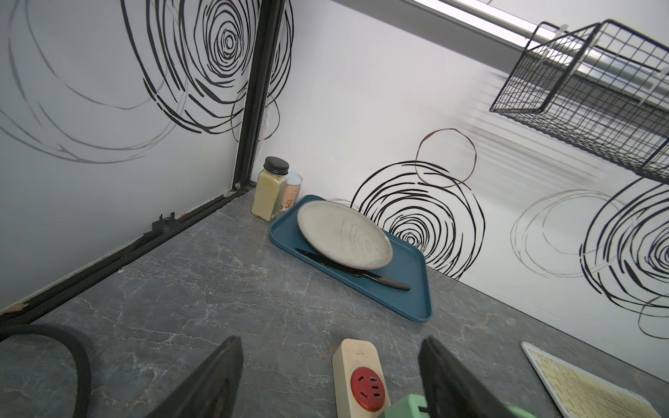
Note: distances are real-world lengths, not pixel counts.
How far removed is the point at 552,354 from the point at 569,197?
28.6 centimetres

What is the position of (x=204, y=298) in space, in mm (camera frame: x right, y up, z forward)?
(-151, -96, 275)

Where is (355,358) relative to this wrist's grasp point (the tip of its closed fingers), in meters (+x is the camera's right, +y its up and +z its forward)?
(0.025, -0.098, 0.158)

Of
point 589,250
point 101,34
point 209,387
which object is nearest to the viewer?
point 209,387

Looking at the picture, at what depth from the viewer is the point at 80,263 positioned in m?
0.29

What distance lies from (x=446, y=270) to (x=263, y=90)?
567mm

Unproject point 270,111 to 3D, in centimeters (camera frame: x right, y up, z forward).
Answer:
(-14.4, 21.9, 54.5)

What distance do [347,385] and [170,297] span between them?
8.29 inches

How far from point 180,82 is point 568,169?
27.11 inches

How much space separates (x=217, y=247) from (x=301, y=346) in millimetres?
182

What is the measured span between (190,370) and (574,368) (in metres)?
0.61

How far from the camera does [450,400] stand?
0.07m

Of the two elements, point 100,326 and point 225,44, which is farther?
point 225,44

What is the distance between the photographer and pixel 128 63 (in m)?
0.26

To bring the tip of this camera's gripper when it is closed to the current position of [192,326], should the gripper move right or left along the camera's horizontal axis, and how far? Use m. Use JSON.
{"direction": "left", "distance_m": 0.148}

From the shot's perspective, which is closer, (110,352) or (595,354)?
(110,352)

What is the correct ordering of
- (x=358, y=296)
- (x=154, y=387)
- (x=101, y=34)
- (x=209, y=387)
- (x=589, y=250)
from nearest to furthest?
(x=209, y=387), (x=154, y=387), (x=101, y=34), (x=358, y=296), (x=589, y=250)

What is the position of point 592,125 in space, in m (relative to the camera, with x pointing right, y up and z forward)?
(0.464, 0.144, 0.415)

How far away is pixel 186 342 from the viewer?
23.2 cm

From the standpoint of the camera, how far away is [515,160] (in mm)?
465

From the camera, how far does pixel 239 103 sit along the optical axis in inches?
18.89

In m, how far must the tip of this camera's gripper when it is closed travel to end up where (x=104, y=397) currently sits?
0.22

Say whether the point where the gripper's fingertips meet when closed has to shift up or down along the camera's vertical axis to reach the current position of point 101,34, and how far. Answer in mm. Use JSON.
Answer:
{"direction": "up", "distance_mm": 215}

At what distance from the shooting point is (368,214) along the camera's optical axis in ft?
1.87

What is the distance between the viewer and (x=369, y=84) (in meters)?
0.48

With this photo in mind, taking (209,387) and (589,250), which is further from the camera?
(589,250)

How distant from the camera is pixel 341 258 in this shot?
39.7cm
